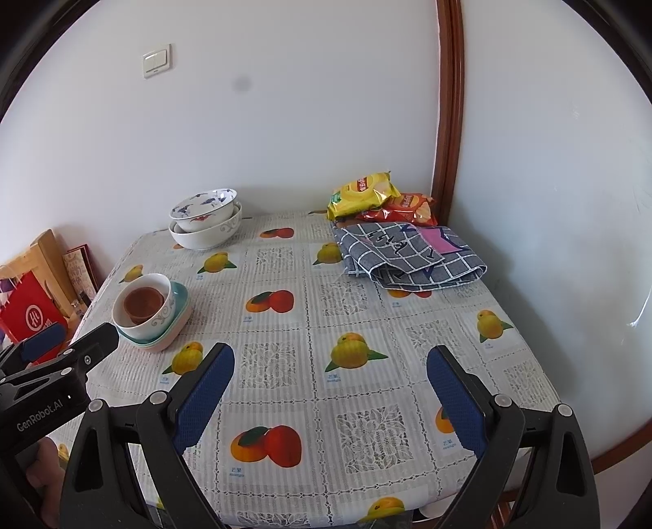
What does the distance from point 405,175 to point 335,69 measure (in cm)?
37.9

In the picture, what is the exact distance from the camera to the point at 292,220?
649 millimetres

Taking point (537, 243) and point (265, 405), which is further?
point (537, 243)

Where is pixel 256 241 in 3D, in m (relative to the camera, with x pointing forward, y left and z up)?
(0.564, 0.173, 0.086)

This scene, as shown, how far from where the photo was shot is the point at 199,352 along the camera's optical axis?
0.331 metres

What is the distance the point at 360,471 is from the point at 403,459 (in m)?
0.050

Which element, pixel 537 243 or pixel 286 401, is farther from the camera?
pixel 537 243

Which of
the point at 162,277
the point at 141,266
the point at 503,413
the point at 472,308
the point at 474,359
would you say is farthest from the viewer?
the point at 141,266

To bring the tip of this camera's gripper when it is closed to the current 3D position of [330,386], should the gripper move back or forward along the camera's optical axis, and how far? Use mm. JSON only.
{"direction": "forward", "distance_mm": 167}

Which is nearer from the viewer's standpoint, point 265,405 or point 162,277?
point 265,405

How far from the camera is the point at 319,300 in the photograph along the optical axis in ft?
1.379

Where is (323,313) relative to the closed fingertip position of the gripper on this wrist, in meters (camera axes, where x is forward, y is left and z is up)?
(0.267, 0.014, -0.021)

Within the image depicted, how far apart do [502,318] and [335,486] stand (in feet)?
1.244

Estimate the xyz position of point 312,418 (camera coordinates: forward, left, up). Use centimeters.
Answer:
(26.4, 2.2, -16.6)

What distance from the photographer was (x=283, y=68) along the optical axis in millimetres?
462

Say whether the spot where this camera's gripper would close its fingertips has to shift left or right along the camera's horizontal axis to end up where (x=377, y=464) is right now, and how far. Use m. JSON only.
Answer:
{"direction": "right", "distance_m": 0.050}

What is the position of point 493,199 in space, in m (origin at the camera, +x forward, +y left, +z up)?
(0.516, -0.410, 0.199)

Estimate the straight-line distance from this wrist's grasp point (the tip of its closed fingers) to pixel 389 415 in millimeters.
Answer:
198

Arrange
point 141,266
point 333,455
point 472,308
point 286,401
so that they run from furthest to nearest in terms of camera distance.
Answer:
point 141,266 > point 472,308 > point 286,401 > point 333,455

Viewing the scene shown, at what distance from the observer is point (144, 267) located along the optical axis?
49.5cm

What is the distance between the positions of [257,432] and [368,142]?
702 mm

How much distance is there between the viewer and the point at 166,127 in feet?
1.594

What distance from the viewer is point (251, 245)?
0.545 m

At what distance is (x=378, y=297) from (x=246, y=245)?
12.55 inches

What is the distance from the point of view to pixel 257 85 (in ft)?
1.572

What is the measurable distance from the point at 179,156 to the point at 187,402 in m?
0.717

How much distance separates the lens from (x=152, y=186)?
0.573 metres
